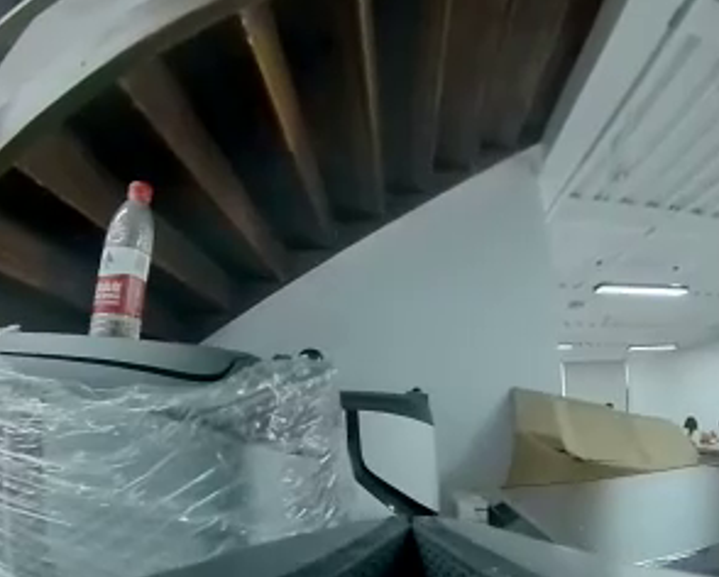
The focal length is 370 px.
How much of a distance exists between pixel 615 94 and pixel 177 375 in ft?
6.18

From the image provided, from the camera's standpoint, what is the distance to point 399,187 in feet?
5.68

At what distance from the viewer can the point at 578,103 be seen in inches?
56.27

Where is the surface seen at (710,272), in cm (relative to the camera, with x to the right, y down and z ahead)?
(367.1, -30.4, 294.7)

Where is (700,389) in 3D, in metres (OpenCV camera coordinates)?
(4.693, 1.259, 3.732)

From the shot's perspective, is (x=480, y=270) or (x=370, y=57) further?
(x=480, y=270)

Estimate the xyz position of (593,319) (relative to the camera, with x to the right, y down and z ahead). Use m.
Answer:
(2.893, 0.316, 4.053)

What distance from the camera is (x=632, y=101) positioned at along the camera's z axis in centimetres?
133.4

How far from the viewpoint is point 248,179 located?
1232mm

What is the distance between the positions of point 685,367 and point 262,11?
20.036 feet

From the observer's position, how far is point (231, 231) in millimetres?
1253

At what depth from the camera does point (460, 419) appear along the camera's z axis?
151.9 centimetres

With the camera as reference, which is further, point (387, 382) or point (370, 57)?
point (387, 382)

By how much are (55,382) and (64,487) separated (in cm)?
9.1

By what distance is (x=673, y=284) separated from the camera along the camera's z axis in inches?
127.72

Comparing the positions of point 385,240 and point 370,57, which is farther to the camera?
point 385,240

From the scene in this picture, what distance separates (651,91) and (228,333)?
2.41 meters

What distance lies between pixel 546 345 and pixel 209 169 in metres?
1.55

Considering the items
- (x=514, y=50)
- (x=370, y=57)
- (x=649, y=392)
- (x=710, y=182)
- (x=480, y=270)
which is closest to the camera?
(x=370, y=57)

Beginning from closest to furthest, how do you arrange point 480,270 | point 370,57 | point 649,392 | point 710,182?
1. point 370,57
2. point 480,270
3. point 710,182
4. point 649,392

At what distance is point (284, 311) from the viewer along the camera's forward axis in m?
1.68

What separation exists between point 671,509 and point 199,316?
5.858 feet

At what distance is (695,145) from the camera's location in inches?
66.84
